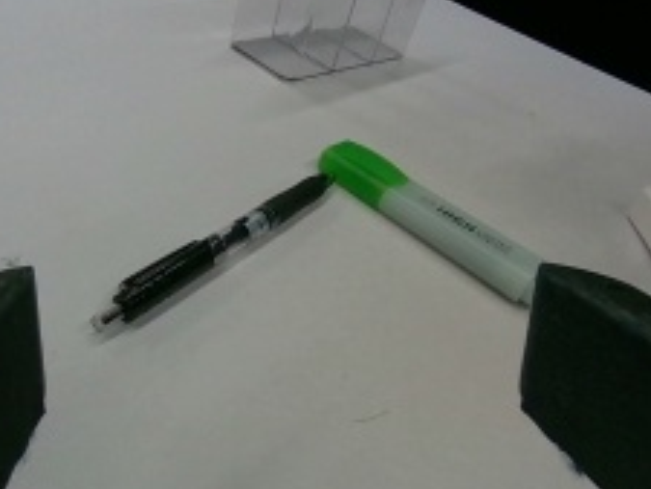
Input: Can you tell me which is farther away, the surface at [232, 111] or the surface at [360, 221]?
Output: the surface at [232, 111]
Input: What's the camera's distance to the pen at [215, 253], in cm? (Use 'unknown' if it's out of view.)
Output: 24.0cm
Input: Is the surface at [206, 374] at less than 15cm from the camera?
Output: nope
